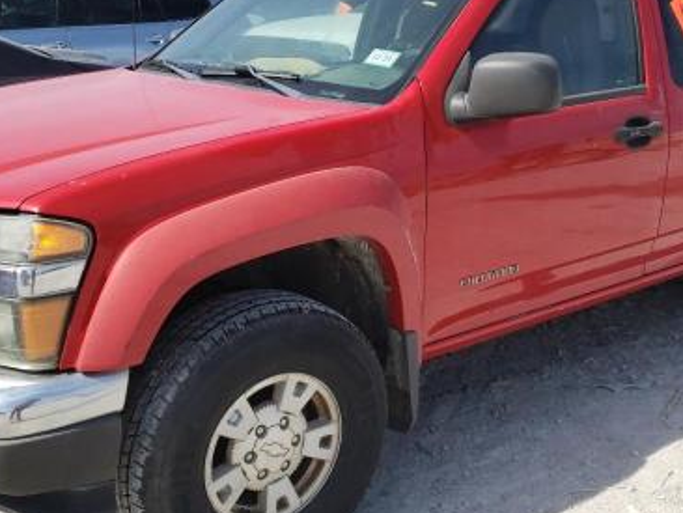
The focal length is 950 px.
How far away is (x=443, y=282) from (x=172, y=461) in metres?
1.06

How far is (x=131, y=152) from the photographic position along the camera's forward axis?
7.95ft

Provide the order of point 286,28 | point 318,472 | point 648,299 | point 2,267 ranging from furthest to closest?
point 648,299 > point 286,28 > point 318,472 > point 2,267

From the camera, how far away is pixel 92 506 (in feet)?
7.91

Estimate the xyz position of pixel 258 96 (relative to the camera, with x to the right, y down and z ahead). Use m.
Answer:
(-0.26, -0.50, 2.98)

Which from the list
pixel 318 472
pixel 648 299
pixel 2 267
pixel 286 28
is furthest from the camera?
pixel 648 299

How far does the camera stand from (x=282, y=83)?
3090mm

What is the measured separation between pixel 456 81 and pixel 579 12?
31.7 inches

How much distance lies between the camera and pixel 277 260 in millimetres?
2878

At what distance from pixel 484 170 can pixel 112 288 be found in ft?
4.20

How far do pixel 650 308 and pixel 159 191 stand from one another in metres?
3.37

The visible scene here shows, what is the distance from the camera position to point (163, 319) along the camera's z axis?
7.59 feet

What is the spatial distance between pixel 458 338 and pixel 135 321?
1283 mm

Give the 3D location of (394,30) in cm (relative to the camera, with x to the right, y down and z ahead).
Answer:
(17, -74, 312)

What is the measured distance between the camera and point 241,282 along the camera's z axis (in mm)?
2836

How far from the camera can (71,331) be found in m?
2.25

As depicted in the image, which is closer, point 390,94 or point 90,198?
point 90,198

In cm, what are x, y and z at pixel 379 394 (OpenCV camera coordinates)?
(11, 41, 280)

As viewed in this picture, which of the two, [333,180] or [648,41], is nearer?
[333,180]

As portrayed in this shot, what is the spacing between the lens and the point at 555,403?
3.86m

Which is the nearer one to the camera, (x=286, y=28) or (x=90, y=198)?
(x=90, y=198)

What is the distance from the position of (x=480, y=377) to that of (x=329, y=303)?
134 cm

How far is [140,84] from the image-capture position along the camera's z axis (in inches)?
128
